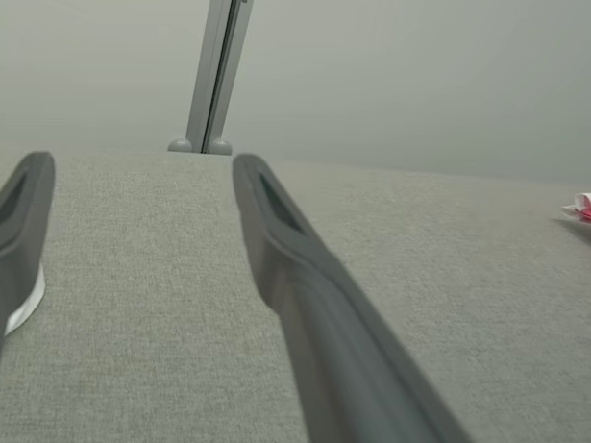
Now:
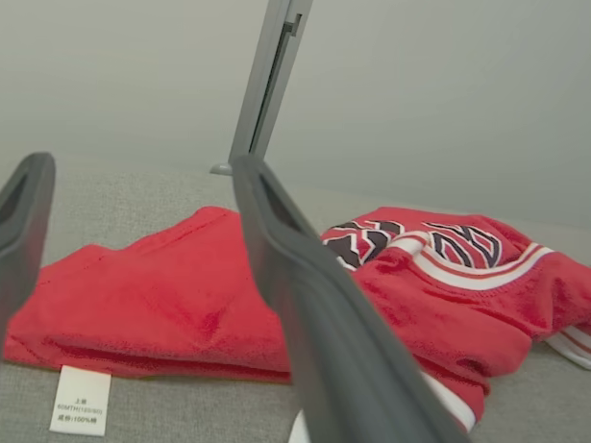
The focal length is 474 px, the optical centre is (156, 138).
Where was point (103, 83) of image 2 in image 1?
[48, 62]
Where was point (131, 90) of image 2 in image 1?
[79, 68]
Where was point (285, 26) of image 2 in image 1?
out of view
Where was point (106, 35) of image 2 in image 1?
[47, 10]
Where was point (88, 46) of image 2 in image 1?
[29, 23]
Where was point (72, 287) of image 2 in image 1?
out of view
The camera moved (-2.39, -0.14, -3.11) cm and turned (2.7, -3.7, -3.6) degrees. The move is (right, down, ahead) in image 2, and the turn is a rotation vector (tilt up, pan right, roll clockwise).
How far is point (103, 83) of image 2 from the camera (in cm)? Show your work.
Same point in image 1: (48, 62)
Lens distortion: small
With the camera's turn undone = (48, 62) rotated by (-2.7, 3.7, 3.6) degrees = (85, 80)
Shift in x = 85 − 103 = -18 px
Pixels from centre = 85 − 156 = -71 px
Depth = (focal length × move right − pixels from centre × move ahead) / shift = (474 × (-2.39) − (-71) × (-3.11)) / (-18) = (-1132.86 − 220.81) / (-18) = -1353.67 / (-18) = 75.2 cm
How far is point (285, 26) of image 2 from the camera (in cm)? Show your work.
Same point in image 1: out of view, so can't triangulate
Depth by eye ≈ 72.8 cm
